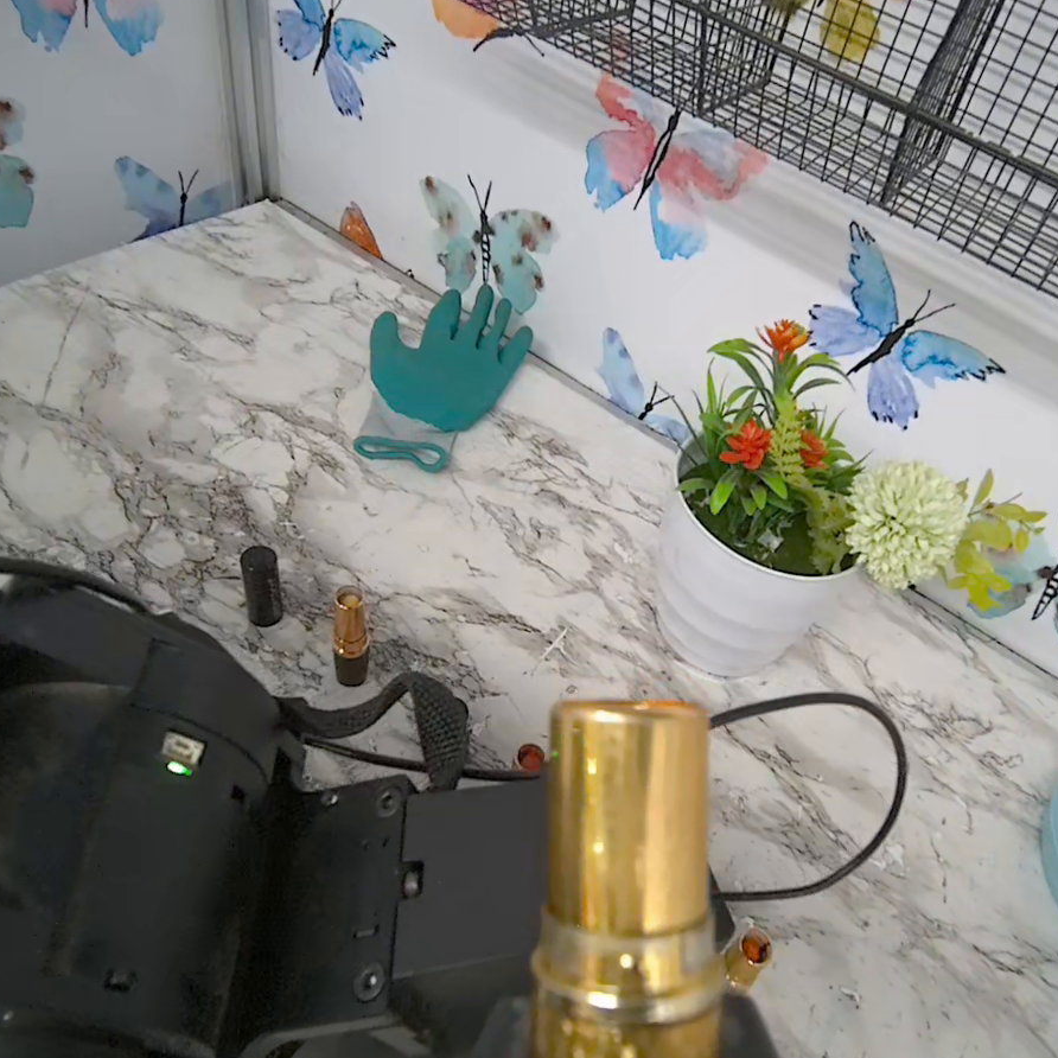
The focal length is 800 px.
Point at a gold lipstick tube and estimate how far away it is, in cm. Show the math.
Position in the image: (600, 1008)
Opposite edges: (533, 1005), (719, 1011)
Apparent size = sqrt((719 - 533)^2 + (1011 - 1005)^2) = 186 px
Real size ≈ 1.7 cm
Depth = focal length * real size / apparent size = 800 * 1.7 / 186 = 7.3 cm
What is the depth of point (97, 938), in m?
0.124
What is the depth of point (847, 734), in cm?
52.9
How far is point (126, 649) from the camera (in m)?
0.144
